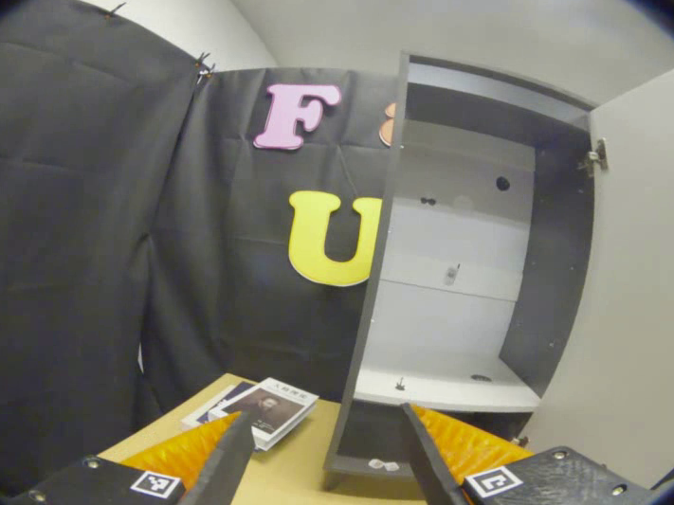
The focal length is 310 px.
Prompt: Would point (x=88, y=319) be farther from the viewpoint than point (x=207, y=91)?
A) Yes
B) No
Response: B

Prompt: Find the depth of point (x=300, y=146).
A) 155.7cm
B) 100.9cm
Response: B

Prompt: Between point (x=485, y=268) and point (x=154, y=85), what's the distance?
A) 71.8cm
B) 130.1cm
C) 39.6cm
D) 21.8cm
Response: B

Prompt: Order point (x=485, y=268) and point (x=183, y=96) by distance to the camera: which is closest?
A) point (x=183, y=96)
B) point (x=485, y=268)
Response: B

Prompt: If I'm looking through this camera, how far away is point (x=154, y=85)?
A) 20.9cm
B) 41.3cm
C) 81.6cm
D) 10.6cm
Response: C

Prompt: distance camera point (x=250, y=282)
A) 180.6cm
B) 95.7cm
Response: B

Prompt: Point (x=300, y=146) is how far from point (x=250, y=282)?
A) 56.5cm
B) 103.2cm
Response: A

